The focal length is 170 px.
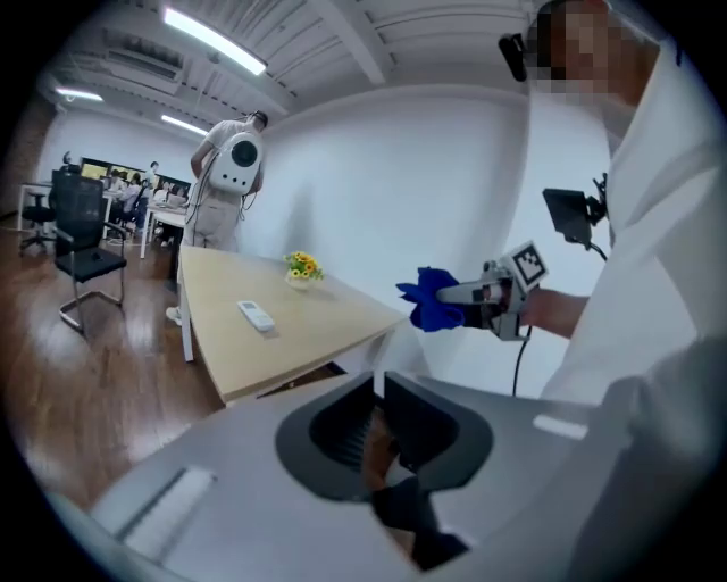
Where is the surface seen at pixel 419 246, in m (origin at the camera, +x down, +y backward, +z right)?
(-0.267, -1.033, 0.326)

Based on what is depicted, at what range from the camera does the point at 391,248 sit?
3.702ft

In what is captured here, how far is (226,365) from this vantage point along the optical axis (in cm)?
23.8

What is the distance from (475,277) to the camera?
87.3 cm

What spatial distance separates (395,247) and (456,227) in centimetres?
39.7

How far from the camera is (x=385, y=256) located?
1.148 metres

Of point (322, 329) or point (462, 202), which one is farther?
point (462, 202)

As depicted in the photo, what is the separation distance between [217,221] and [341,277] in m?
1.125

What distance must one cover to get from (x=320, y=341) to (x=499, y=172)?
4.281 feet

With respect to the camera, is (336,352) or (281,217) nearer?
(336,352)

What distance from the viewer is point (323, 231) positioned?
1430mm

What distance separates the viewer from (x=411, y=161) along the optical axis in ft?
3.431

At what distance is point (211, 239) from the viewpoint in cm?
107.2

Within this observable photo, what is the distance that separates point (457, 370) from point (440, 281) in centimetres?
91.9

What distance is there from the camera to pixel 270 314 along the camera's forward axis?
47.5cm

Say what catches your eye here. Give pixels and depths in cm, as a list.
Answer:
- remote [256, 317]: 39.9 cm

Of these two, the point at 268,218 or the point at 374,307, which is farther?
the point at 268,218

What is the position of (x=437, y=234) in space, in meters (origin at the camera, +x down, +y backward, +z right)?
(-0.329, -0.978, 0.428)
